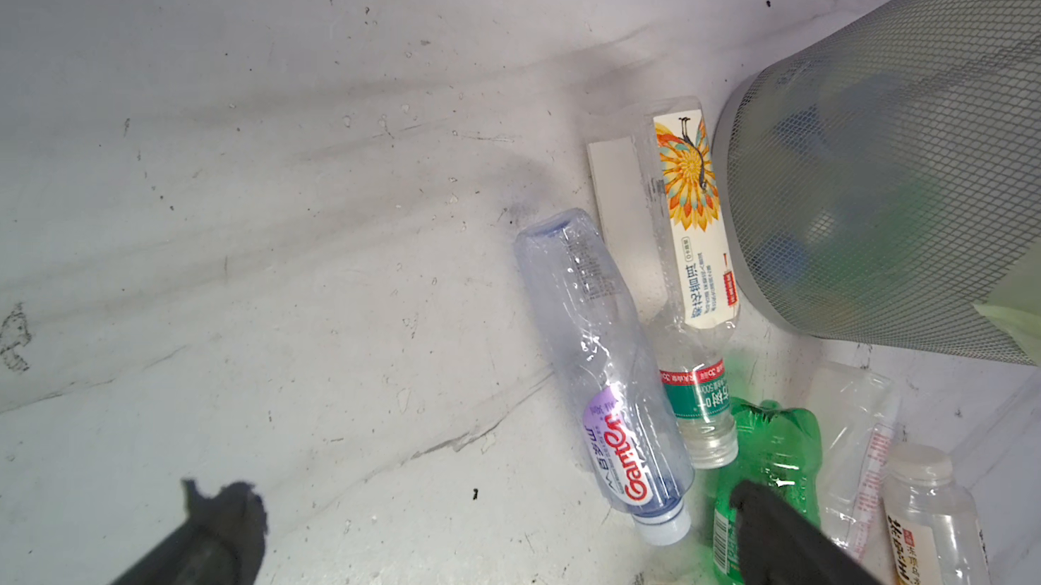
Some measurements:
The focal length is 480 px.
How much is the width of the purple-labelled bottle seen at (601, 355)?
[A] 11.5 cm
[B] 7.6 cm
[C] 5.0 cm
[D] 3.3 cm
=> [C] 5.0 cm
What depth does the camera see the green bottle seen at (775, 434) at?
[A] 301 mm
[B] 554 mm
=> [A] 301 mm
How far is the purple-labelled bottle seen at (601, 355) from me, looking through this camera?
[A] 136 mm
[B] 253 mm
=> [B] 253 mm
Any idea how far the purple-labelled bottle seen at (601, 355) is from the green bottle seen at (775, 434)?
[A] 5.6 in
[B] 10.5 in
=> [A] 5.6 in
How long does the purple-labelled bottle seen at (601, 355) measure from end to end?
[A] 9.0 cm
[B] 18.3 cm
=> [B] 18.3 cm
